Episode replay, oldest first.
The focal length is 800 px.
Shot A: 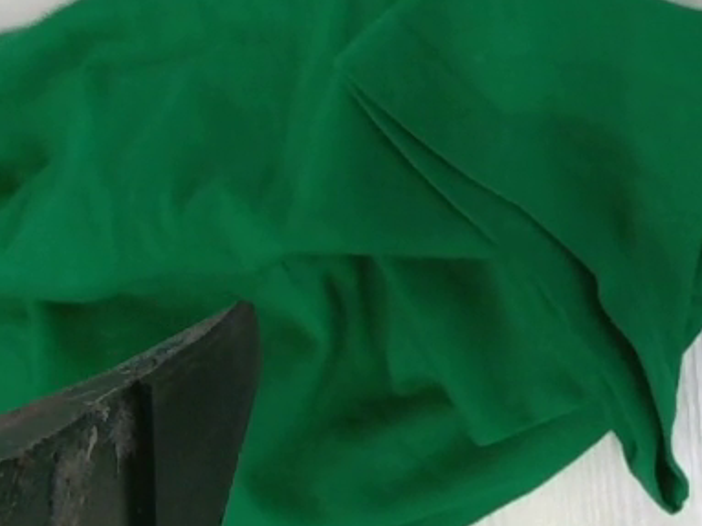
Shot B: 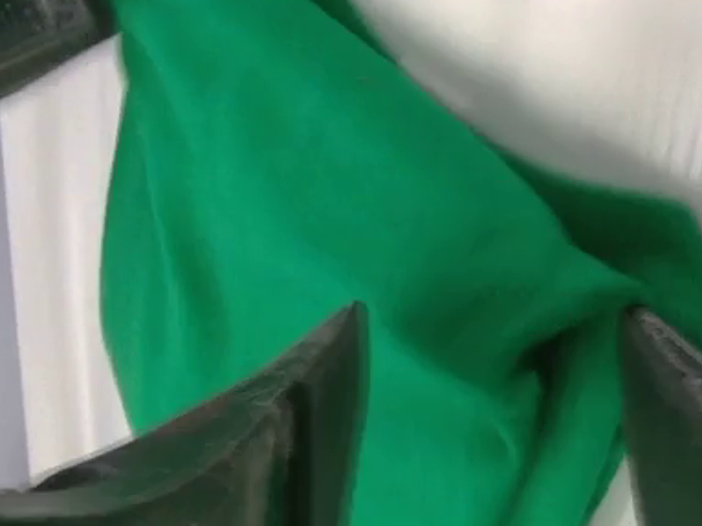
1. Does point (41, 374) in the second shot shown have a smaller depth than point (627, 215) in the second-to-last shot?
No.
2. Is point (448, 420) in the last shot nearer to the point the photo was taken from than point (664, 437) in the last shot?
No.
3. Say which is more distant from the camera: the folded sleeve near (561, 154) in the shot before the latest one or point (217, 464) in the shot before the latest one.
folded sleeve near (561, 154) in the shot before the latest one
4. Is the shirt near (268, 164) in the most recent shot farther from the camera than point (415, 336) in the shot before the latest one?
No.
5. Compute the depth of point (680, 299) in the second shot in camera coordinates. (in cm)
14.5
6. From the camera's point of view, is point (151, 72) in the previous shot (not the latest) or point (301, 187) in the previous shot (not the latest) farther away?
point (151, 72) in the previous shot (not the latest)
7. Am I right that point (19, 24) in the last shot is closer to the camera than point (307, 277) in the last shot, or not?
No.
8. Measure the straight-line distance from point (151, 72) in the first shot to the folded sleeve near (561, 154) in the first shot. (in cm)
13.3
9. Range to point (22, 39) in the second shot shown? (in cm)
28.2
